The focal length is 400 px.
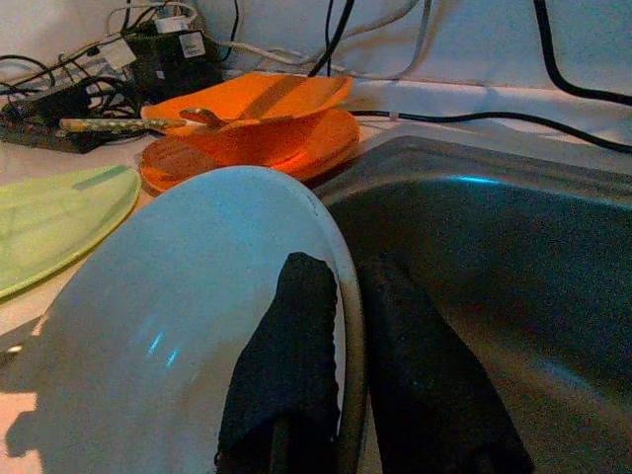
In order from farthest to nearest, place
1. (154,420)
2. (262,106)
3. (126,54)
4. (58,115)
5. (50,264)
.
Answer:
(126,54) > (58,115) > (262,106) > (50,264) > (154,420)

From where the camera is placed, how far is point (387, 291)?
0.08 meters

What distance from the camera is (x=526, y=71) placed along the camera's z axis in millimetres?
347

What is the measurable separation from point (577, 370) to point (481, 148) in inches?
7.85

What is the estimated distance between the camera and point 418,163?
34.5cm

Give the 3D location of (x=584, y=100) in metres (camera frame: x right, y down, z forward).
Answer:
(0.217, -0.109, 0.315)

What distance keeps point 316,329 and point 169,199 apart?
0.390 ft

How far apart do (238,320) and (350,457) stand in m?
0.11

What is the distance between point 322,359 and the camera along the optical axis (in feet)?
0.20

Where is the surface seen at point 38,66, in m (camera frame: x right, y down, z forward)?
(-0.469, -0.288, 0.673)

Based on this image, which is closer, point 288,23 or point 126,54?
point 288,23

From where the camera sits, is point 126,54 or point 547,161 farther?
point 126,54

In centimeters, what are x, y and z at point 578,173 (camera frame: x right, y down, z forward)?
(19.4, -4.5, 28.7)

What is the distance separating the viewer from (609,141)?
306mm

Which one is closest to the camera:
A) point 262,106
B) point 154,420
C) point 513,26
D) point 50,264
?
point 154,420

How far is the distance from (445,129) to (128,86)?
490 mm

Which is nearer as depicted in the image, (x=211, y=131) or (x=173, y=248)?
(x=173, y=248)

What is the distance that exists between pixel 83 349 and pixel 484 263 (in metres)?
0.29

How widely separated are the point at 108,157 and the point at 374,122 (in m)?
0.33

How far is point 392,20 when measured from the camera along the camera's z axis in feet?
1.30

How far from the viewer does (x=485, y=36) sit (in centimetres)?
35.7

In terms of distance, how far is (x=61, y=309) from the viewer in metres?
0.17

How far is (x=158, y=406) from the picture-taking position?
0.16 meters
